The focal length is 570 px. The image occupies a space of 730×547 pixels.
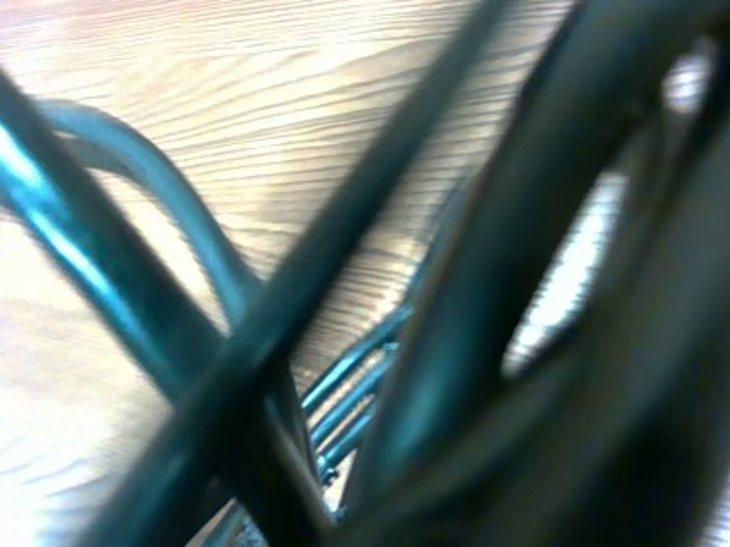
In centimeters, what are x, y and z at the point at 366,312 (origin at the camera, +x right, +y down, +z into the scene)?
(0.1, 2.0, 29.9)

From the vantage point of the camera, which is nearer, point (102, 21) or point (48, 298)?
point (48, 298)

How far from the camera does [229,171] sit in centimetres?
36.8

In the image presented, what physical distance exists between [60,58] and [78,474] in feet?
1.152

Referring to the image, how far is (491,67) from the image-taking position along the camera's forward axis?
316 millimetres

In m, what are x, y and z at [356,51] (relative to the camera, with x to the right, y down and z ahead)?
(-0.006, -0.138, 0.356)

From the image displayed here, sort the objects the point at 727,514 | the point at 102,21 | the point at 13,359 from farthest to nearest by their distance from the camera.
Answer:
1. the point at 102,21
2. the point at 13,359
3. the point at 727,514

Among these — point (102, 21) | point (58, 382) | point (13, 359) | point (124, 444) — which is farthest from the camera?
point (102, 21)

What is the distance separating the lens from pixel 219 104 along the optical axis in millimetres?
390

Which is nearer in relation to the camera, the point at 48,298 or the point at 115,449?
the point at 115,449

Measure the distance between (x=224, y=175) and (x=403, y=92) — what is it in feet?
0.414

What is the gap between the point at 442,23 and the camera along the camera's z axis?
0.338 m

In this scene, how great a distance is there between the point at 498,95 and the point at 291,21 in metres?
0.163

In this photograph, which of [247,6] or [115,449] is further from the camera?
[247,6]

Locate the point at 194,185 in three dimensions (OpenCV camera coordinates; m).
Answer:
(-0.114, -0.058, 0.376)

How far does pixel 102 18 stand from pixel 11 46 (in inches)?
4.71

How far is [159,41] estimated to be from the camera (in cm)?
43.6

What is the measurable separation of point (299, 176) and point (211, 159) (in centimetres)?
7.3

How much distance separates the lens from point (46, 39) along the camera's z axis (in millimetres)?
501

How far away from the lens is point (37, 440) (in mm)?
365

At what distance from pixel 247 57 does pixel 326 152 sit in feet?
0.358

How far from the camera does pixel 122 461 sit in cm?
33.4

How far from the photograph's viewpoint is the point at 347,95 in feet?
1.144
